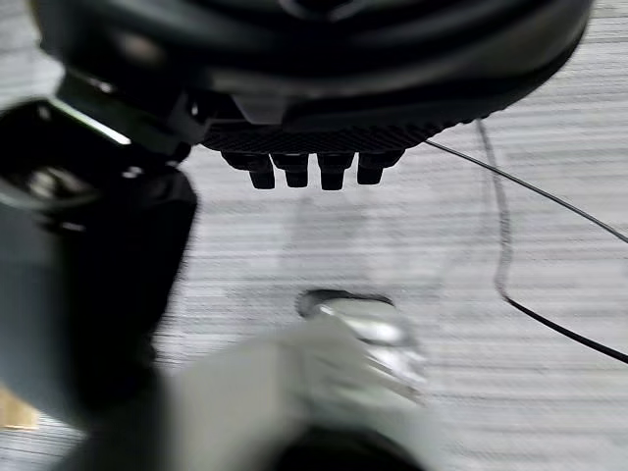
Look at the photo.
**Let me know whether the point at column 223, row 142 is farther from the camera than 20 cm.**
No.

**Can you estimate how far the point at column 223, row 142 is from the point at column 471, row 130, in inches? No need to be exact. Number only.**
28

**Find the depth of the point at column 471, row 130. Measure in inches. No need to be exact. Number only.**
25

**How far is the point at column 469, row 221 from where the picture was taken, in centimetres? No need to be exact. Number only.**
61

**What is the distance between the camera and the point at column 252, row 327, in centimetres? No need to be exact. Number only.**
64

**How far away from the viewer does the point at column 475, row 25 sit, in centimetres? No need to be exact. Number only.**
4

